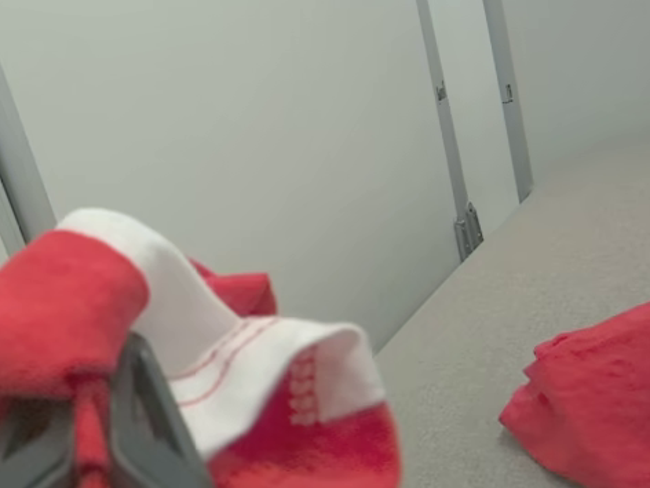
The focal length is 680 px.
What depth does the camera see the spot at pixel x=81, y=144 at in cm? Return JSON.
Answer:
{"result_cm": 75.5}
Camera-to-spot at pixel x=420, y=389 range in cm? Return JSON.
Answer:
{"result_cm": 65.3}
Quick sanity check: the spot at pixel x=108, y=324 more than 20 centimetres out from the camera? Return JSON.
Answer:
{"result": false}
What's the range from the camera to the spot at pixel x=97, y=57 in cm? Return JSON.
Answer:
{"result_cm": 78.3}
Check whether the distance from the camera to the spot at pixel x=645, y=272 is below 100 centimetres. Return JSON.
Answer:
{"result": true}
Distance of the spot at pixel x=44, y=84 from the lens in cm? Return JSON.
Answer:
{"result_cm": 71.4}
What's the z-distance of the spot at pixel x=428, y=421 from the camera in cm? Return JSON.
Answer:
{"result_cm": 59.8}
